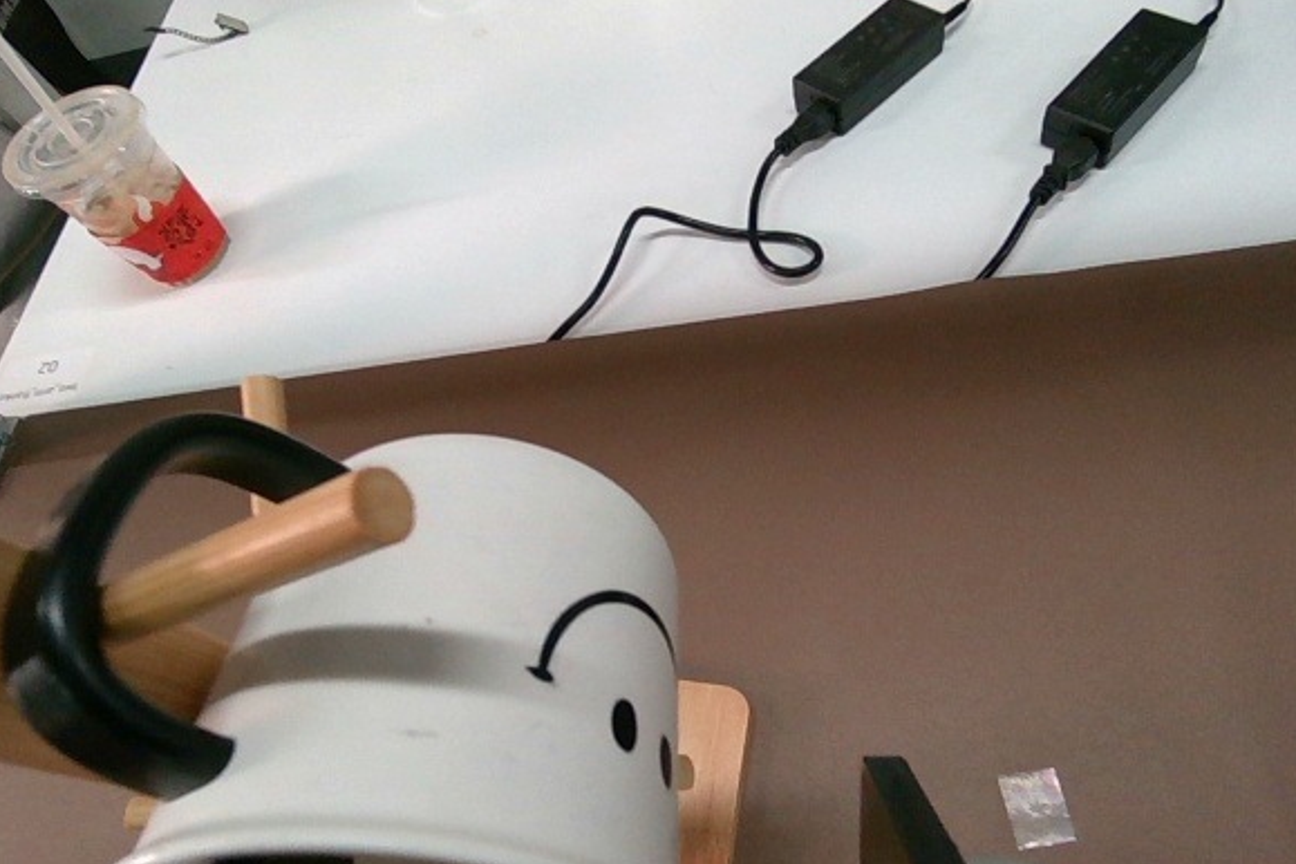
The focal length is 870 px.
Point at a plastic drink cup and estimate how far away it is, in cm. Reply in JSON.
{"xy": [113, 184], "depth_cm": 59.2}
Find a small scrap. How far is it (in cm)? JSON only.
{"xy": [1037, 806], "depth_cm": 36.5}
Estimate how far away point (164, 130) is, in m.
0.773
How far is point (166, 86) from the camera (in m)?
0.809
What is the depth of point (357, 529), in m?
0.099
